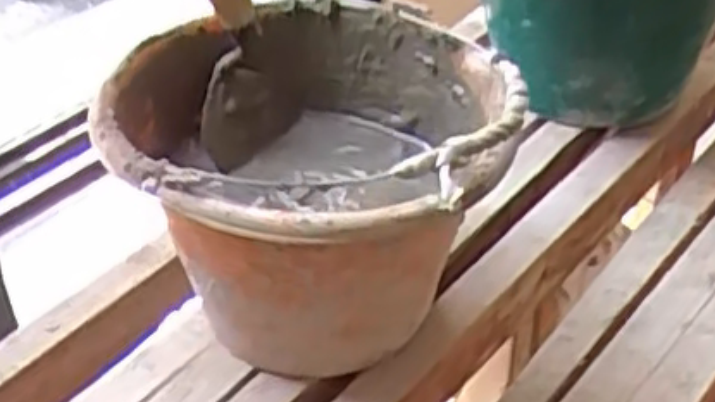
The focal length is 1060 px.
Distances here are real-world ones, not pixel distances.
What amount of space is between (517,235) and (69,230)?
0.775 metres

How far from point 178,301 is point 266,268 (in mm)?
195

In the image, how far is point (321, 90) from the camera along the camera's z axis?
79.2 cm

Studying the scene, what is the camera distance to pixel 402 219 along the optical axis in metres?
0.578

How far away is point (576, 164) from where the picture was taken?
0.909 meters

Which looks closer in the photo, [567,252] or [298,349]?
[298,349]

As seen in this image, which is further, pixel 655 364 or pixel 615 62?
pixel 615 62

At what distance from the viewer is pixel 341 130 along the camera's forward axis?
789 mm

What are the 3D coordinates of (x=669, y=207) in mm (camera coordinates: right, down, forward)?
(269, 6, 907)

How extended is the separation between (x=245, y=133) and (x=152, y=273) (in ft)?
0.436

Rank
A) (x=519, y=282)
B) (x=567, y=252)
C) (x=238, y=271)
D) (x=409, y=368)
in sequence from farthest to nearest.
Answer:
(x=567, y=252) > (x=519, y=282) > (x=409, y=368) > (x=238, y=271)

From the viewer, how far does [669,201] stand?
3.007 feet

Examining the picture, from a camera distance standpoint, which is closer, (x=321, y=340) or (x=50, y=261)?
(x=321, y=340)

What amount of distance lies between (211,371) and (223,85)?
0.197 meters

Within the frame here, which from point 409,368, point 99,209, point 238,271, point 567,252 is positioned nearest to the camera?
point 238,271

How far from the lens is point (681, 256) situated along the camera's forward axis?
2.764 ft

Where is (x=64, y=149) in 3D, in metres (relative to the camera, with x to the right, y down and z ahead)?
(-0.356, -0.063, 1.309)

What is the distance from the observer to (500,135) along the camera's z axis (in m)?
0.573

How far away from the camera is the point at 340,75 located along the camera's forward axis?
2.531ft

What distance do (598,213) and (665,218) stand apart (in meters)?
0.067

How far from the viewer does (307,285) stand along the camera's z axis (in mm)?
631

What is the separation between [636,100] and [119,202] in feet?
2.232

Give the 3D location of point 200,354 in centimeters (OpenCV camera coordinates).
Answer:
(-10.8, 10.6, 73.3)
